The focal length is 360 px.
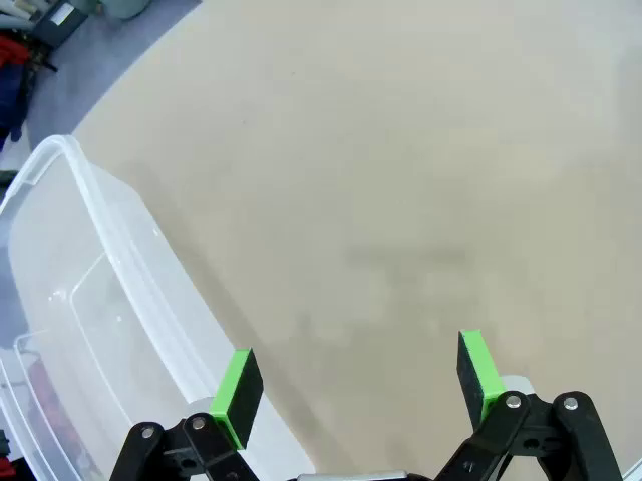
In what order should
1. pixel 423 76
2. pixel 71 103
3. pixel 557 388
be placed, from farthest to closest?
pixel 71 103
pixel 423 76
pixel 557 388

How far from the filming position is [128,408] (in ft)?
0.926

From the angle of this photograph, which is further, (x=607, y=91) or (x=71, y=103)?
(x=71, y=103)

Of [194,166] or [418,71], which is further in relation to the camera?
[194,166]

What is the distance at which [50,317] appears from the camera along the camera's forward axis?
1.042 ft

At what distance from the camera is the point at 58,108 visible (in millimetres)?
1552

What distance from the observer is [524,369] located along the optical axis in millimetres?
217

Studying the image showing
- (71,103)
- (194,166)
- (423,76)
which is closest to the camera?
(423,76)

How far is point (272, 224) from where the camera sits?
27.0 cm

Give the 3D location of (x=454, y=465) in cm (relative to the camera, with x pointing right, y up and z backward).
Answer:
(3.1, -5.1, -7.0)

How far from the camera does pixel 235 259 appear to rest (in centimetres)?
27.4

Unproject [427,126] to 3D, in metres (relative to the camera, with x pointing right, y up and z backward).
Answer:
(0.079, 0.088, -0.251)

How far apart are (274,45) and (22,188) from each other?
0.807ft

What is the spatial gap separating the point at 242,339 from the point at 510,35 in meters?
0.332

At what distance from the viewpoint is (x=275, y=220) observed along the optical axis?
270 millimetres

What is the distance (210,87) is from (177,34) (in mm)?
96

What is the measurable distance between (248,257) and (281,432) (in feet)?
0.437

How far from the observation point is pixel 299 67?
0.280 metres

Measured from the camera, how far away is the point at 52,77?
161.9 cm

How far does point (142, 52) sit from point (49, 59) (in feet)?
3.187

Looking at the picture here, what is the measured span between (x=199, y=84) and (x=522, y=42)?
0.949ft

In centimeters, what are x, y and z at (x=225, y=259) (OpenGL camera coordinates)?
(-7.4, -1.0, -27.6)

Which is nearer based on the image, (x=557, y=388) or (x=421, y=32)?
(x=557, y=388)
